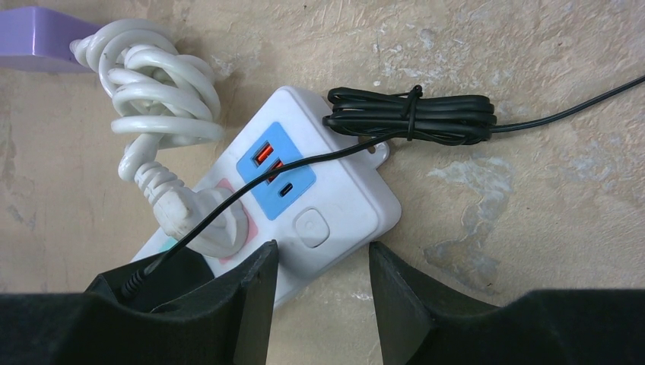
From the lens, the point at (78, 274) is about 307 millimetres away.
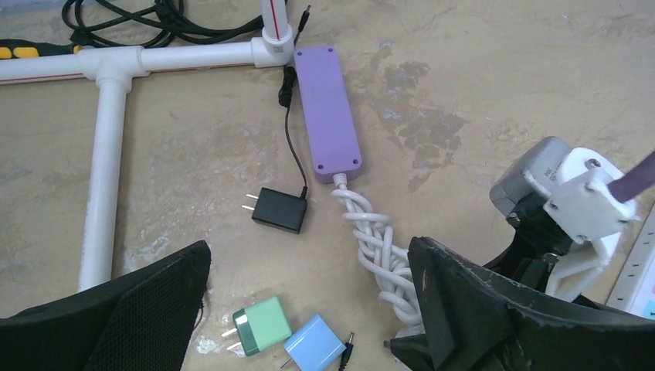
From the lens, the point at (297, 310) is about 330 millimetres away.
